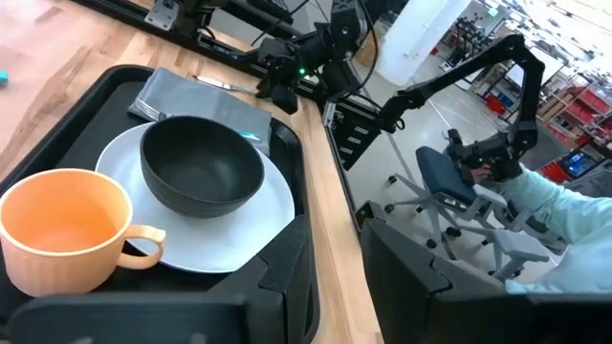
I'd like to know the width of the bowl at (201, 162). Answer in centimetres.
14.8 centimetres
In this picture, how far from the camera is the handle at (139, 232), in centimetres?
28.4 centimetres
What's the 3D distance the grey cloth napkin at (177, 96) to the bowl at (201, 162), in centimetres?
17.4 centimetres
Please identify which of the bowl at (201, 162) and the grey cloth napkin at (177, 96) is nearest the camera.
the bowl
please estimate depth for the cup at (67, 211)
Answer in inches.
11.6 inches
